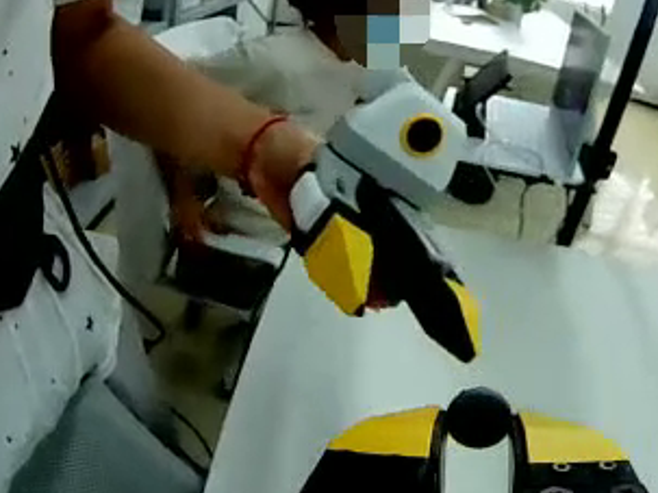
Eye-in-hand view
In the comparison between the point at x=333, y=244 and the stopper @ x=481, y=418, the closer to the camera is the stopper @ x=481, y=418.
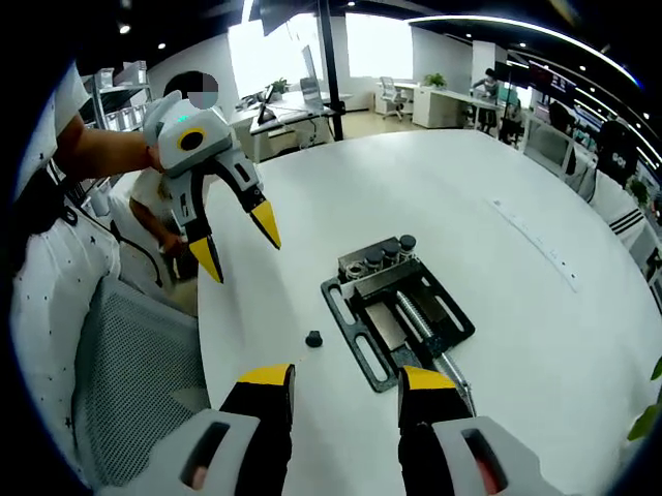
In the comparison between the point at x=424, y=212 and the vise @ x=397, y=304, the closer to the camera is the vise @ x=397, y=304.
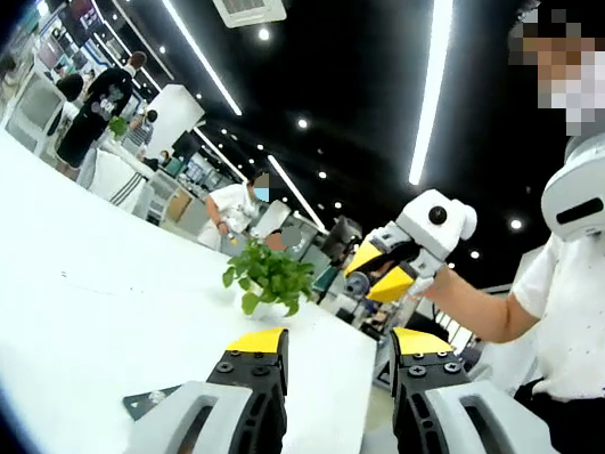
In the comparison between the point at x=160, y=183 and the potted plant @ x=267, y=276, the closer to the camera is the potted plant @ x=267, y=276.
